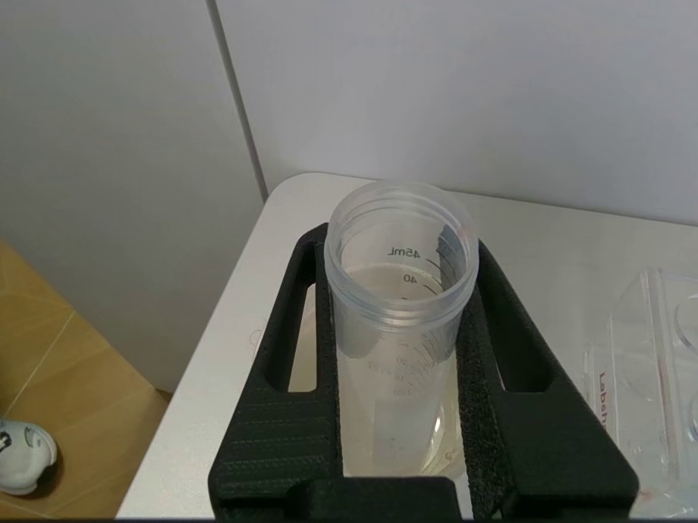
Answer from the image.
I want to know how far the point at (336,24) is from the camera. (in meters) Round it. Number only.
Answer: 0.26
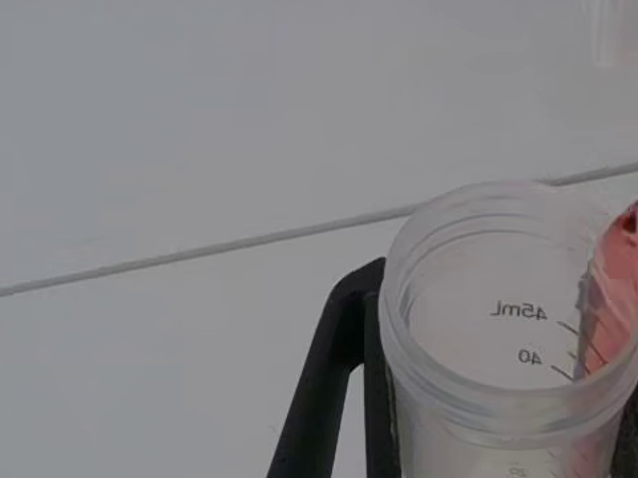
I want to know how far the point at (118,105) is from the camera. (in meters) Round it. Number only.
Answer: 0.47
